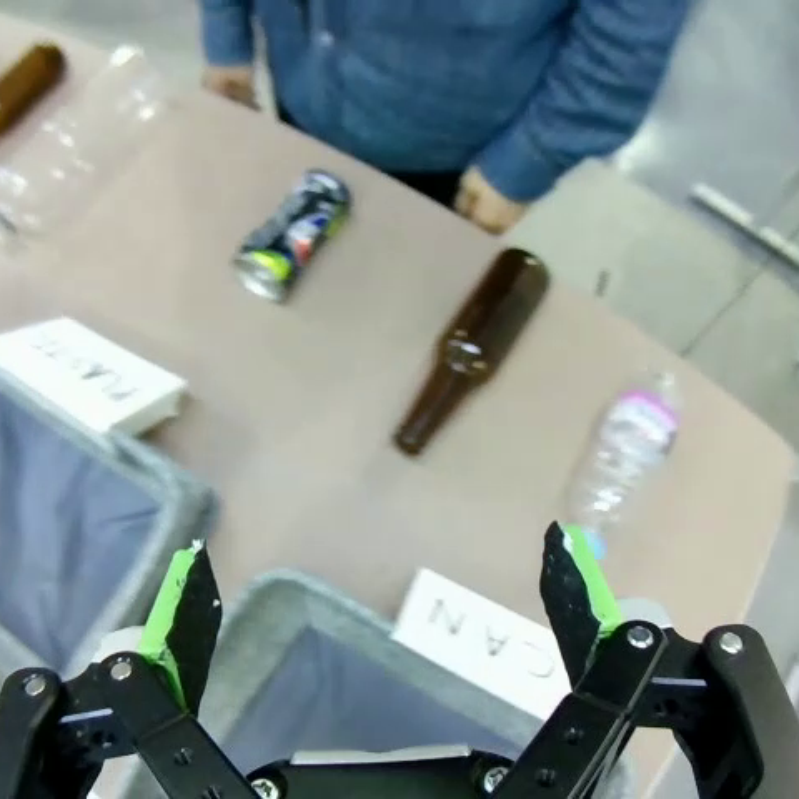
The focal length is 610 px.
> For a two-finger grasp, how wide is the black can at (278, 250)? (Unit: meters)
Probably around 0.046 m.
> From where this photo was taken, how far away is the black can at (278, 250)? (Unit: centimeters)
Somewhere near 47.2 cm.
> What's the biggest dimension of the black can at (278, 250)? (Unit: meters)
It measures roughly 0.121 m.
